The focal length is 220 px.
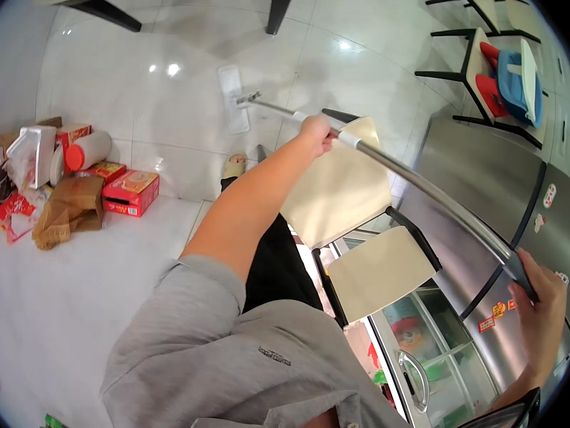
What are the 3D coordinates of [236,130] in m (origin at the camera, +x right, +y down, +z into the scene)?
(-0.227, -0.402, 0.985)

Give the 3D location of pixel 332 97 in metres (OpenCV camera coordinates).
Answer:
(0.251, -0.594, 0.992)

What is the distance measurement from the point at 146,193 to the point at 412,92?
1.566 m

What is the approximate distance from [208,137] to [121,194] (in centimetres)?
49.9

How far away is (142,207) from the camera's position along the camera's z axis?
86.9 cm

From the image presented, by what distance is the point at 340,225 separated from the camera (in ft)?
2.981

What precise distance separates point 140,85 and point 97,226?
71.3cm

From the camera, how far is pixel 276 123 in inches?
40.43

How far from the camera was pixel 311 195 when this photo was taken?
30.58 inches

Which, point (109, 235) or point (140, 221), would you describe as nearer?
point (109, 235)

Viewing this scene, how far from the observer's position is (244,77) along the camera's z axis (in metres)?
0.876

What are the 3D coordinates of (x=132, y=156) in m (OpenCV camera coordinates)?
(-0.820, -0.311, 0.947)

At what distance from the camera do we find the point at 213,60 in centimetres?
79.9

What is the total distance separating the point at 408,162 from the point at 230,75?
1140 millimetres

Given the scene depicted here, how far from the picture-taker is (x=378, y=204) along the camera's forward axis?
2.894 feet

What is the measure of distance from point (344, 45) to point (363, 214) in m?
0.875

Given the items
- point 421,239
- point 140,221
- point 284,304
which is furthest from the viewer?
point 140,221

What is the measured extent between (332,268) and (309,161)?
0.477 m

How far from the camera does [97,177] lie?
0.770m

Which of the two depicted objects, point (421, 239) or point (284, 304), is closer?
point (284, 304)

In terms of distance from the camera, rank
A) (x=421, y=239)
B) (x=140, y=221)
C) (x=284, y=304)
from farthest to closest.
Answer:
(x=140, y=221) > (x=421, y=239) > (x=284, y=304)

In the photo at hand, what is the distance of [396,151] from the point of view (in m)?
1.144
